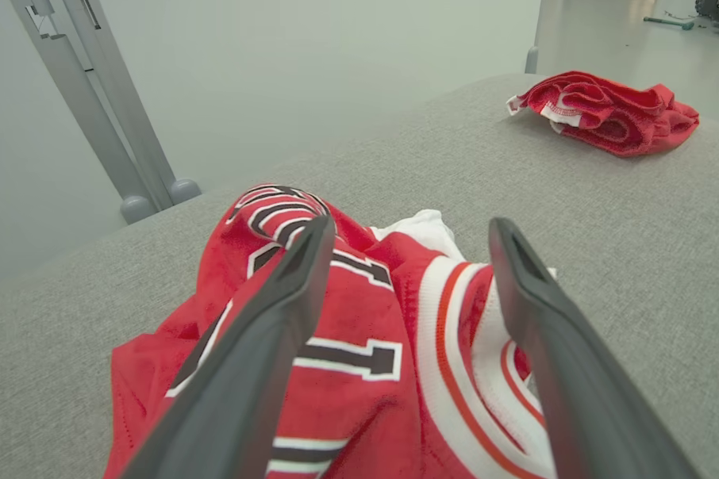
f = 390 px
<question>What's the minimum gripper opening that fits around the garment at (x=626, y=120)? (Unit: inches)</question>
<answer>2.5 in.</answer>
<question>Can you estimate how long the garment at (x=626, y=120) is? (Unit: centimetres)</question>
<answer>18.9 cm.</answer>
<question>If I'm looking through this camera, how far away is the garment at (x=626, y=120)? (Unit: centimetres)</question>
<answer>33.7 cm.</answer>
